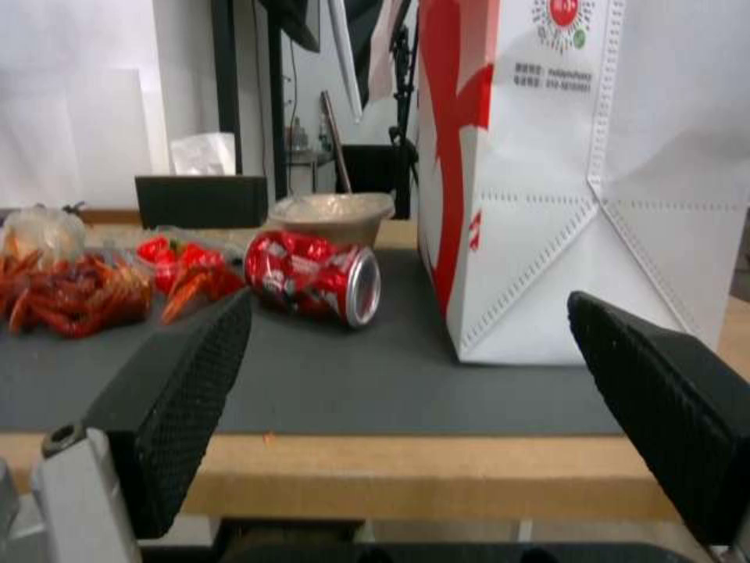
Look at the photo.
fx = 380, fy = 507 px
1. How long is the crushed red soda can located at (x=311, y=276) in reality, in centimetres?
14.5 centimetres
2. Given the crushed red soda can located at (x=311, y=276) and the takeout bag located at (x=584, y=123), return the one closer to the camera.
the takeout bag
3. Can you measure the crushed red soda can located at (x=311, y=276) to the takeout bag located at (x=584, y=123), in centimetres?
23.3 centimetres
